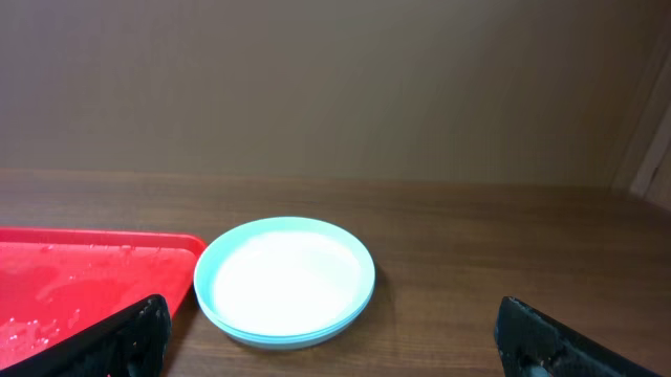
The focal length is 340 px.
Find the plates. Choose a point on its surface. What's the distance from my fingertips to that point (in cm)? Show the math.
Where the fingertips would meet: at (331, 312), depth ≈ 9.5 cm
Plates: at (285, 281), depth ≈ 36.1 cm
Ahead = object depth − fingertip depth = 36.1 − 9.5 = 26.6 cm
Right of the fingertips ≈ -4.9 cm
Down from the fingertips ≈ 6.5 cm
Total distance = √(ahead² + right² + down²) = √(26.6² + (-4.9)² + 6.5²) = 27.8 cm
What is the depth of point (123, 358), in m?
0.075
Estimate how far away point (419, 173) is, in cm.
62.5
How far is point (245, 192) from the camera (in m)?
0.565
